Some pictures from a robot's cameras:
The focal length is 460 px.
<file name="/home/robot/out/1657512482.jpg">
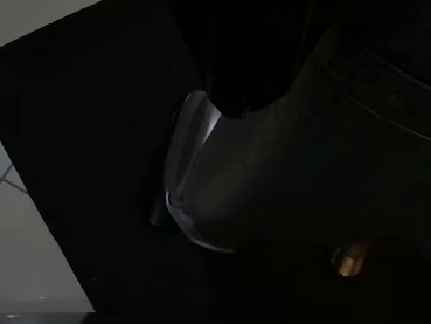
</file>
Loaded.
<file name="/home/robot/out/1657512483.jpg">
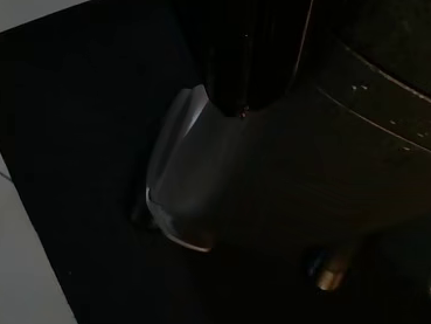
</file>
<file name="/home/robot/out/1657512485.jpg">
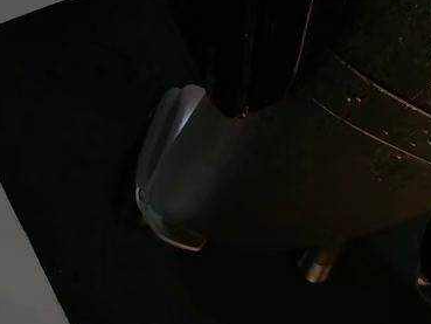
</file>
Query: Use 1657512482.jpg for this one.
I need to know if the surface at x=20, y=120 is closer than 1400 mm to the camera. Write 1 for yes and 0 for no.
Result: 1
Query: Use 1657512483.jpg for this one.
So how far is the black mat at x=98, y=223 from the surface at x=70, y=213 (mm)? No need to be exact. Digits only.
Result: 37
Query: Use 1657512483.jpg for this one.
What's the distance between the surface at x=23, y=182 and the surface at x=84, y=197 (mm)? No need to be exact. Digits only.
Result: 75
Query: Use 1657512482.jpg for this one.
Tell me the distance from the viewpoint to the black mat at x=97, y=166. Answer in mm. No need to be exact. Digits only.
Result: 581
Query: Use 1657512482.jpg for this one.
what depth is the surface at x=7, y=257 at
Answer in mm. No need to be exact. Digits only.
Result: 549
